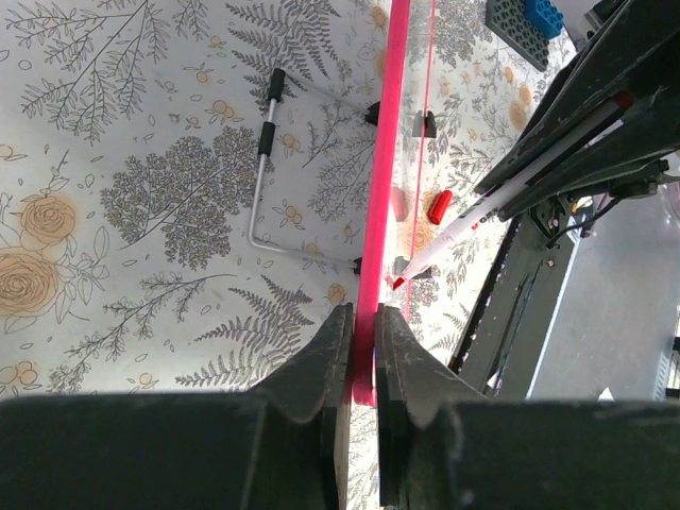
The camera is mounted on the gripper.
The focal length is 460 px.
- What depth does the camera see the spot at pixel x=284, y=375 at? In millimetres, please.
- 88 mm
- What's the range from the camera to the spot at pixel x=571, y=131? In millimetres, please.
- 179 mm
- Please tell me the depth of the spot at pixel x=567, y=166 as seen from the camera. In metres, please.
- 0.17 m
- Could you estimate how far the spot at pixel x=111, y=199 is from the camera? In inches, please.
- 12 in
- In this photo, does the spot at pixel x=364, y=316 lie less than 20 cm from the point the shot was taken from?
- yes
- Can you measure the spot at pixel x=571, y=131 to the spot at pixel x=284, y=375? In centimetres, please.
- 16 cm
